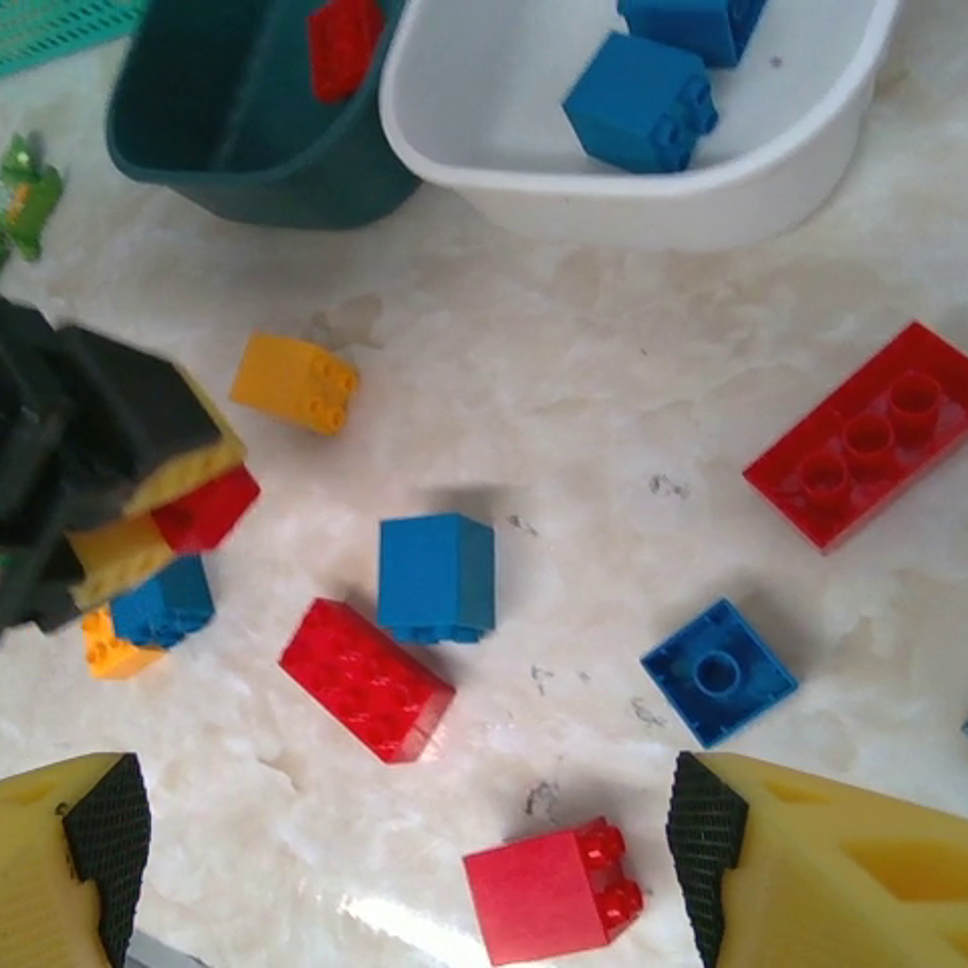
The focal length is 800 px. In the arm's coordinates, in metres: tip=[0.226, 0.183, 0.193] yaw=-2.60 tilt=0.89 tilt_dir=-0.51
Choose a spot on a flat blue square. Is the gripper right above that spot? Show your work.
Flat blue square: pixel (718, 670)
Spot straight below the gripper: (711, 752)
Gap right in the image ≈ 0.008 m
Gap up in the image ≈ 0.023 m
Image right, in the arm's axes = (cos(yaw), sin(yaw)) = (cos(-2.60), sin(-2.60)) = (-0.857, -0.516)
Image up, in the arm's axes = (-sin(yaw), cos(yaw)) = (0.516, -0.857)
Move = gap right × image right + gap up × image up = 0.008 × (-0.857, -0.516) + 0.023 × (0.516, -0.857) = (0.005, -0.024) m
Target = tip + move = (0.226, 0.183) + (0.005, -0.024) = (0.231, 0.159) m
Distance to move = √(0.005² + (-0.024)²) = 0.025 m
Lined up (within 0.02 m)? 0.025 ≥ 0.02, so no
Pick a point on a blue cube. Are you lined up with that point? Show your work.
Blue cube: pixel (436, 575)
Spot straight below the gripper: (711, 752)
Gap right in the image ≈ -0.078 m
Gap up in the image ≈ 0.057 m
Image right, in the arm's axes = (cos(yaw), sin(yaw)) = (cos(-2.60), sin(-2.60)) = (-0.857, -0.516)
Image up, in the arm's axes = (-sin(yaw), cos(yaw)) = (0.516, -0.857)
Move = gap right × image right + gap up × image up = -0.078 × (-0.857, -0.516) + 0.057 × (0.516, -0.857) = (0.096, -0.009) m
Target = tip + move = (0.226, 0.183) + (0.096, -0.009) = (0.322, 0.174) m
Distance to move = √(0.096² + (-0.009)²) = 0.096 m
Lined up (within 0.02 m)? 0.096 ≥ 0.02, so no
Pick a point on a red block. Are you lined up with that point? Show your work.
Red block: pixel (366, 676)
Spot straight below the gripper: (711, 752)
Gap right in the image ≈ -0.112 m
Gap up in the image ≈ 0.025 m
Image right, in the arm's axes = (cos(yaw), sin(yaw)) = (cos(-2.60), sin(-2.60)) = (-0.857, -0.516)
Image up, in the arm's axes = (-sin(yaw), cos(yaw)) = (0.516, -0.857)
Move = gap right × image right + gap up × image up = -0.112 × (-0.857, -0.516) + 0.025 × (0.516, -0.857) = (0.109, 0.036) m
Target = tip + move = (0.226, 0.183) + (0.109, 0.036) = (0.335, 0.219) m
Distance to move = √(0.109² + 0.036²) = 0.115 m
Lined up (within 0.02 m)? 0.115 ≥ 0.02, so no
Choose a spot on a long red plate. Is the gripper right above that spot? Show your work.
Long red plate: pixel (874, 434)
Spot straight below the gripper: (711, 752)
Gap right in the image ≈ 0.058 m
Gap up in the image ≈ 0.087 m
Image right, in the arm's axes = (cos(yaw), sin(yaw)) = (cos(-2.60), sin(-2.60)) = (-0.857, -0.516)
Image up, in the arm's axes = (-sin(yaw), cos(yaw)) = (0.516, -0.857)
Move = gap right × image right + gap up × image up = 0.058 × (-0.857, -0.516) + 0.087 × (0.516, -0.857) = (-0.005, -0.104) m
Target = tip + move = (0.226, 0.183) + (-0.005, -0.104) = (0.221, 0.079) m
Distance to move = √((-0.005)² + (-0.104)²) = 0.104 m
Lined up (within 0.02 m)? 0.104 ≥ 0.02, so no
